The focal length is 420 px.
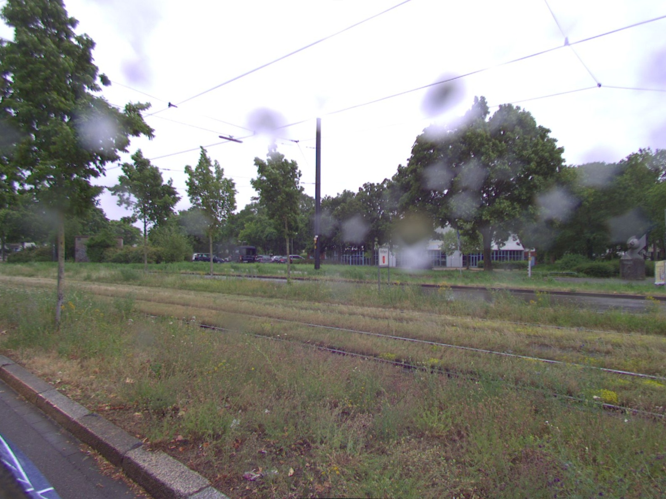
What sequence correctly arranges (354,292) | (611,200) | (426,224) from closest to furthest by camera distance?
(354,292) < (426,224) < (611,200)

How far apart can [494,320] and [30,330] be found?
876 cm

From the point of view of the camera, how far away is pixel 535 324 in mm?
8454

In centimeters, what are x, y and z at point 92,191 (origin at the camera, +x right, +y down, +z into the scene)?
(-440, -103, 767)

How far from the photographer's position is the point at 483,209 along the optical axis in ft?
89.7

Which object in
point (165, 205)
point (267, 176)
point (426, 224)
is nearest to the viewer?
point (267, 176)

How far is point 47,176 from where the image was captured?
7191 mm

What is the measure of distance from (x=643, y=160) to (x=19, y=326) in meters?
79.8

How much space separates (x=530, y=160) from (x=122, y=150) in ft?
82.7

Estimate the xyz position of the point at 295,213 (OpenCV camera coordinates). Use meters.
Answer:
(-1.61, -1.48, 17.92)

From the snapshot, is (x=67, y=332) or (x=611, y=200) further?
(x=611, y=200)

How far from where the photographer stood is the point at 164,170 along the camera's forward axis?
835 inches

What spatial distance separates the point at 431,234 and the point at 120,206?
2297 centimetres

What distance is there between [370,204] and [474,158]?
64.5 ft

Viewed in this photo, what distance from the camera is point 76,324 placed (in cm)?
746

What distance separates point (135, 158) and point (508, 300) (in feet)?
72.8

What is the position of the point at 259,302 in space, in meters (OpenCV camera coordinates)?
(-2.27, 1.60, 12.91)

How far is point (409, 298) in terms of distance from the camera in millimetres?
12360

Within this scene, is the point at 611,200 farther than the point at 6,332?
Yes

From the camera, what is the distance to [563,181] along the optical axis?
90.9 feet

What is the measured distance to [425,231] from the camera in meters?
34.7

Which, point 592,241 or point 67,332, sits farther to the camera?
point 592,241

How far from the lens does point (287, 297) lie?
1454cm
